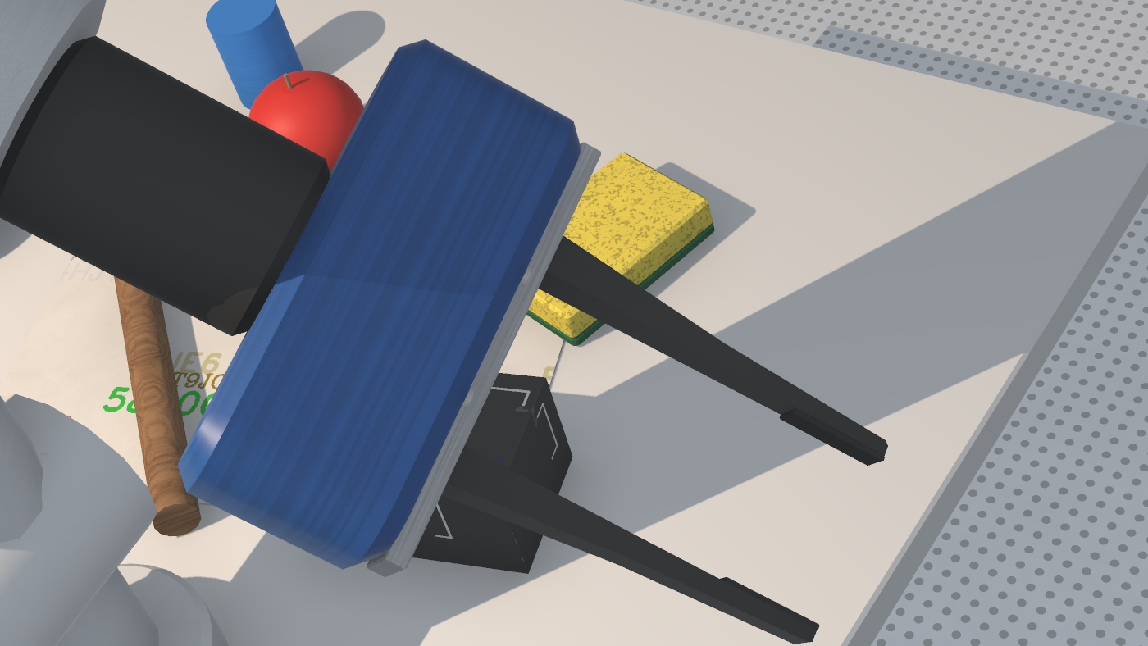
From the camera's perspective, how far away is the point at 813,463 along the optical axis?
932 millimetres

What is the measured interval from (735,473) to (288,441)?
535 mm

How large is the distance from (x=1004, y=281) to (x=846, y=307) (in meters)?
0.083

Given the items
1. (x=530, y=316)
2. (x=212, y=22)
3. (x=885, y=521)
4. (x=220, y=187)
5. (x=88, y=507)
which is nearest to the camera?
(x=220, y=187)

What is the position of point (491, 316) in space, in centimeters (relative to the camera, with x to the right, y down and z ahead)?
(-2.0, -0.2, 44.8)

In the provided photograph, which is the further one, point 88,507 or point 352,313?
point 88,507

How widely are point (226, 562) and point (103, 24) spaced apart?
51.7cm

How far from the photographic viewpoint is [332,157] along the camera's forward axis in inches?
43.94

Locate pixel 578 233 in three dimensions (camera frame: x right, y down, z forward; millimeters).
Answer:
(3, -50, 1042)

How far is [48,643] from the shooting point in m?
0.807

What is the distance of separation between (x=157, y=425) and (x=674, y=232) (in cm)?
29.9

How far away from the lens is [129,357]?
1.059m

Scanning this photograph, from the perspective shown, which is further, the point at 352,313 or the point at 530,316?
the point at 530,316

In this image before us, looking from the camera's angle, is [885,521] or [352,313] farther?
[885,521]

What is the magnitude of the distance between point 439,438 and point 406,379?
0.016 meters

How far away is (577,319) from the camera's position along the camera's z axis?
1.006 m

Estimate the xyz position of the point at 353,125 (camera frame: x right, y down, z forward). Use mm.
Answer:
(-132, -118, 1120)

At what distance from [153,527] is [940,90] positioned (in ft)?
1.680

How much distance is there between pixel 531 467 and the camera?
91.3cm

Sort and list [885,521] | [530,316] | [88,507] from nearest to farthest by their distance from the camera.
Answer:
[88,507]
[885,521]
[530,316]

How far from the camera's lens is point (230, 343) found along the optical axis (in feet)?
3.537

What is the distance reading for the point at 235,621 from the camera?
0.942 m

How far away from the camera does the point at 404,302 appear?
441 mm
